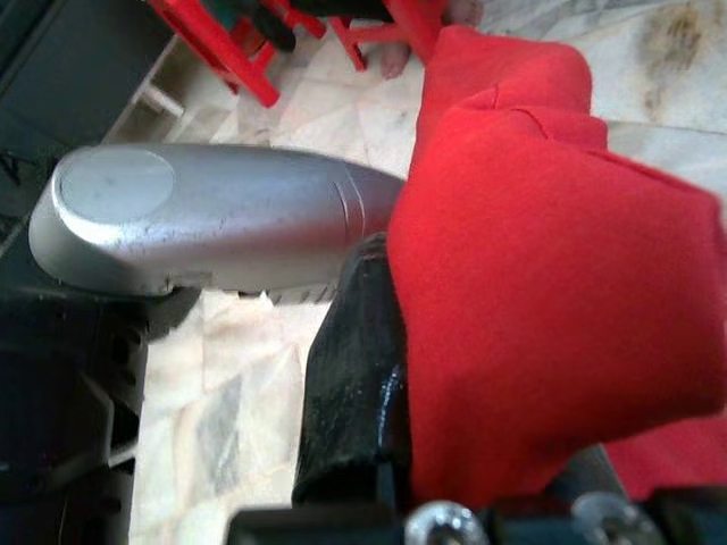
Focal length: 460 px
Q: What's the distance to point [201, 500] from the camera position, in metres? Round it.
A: About 1.06 metres from the camera.
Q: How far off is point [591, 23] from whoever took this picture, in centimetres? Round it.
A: It's roughly 97 centimetres from the lens.
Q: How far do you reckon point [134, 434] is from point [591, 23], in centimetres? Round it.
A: 113 centimetres or so.
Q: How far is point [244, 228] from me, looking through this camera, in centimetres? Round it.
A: 24 centimetres or so.
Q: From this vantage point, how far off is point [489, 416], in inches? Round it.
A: That's 3 inches.
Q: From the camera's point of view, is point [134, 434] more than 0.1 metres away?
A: yes
